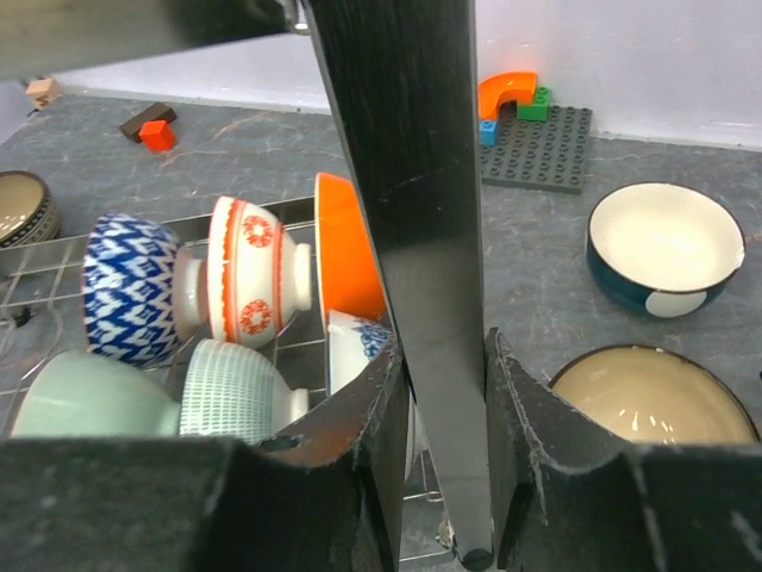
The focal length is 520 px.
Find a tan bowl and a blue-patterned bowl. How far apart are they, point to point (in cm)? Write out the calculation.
Tan bowl: at (638, 387), depth: about 33.4 cm
Blue-patterned bowl: at (667, 243), depth: about 41.2 cm
Gap in the image plane: about 11.3 cm
Depth gap = 41.2 - 33.4 = 7.8 cm
Distance = sqrt(gap in the image plane^2 + depth gap^2) = sqrt(11.3^2 + 7.8^2) = 13.7 cm
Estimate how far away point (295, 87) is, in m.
0.633
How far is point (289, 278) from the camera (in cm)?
33.0
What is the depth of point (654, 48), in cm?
49.6
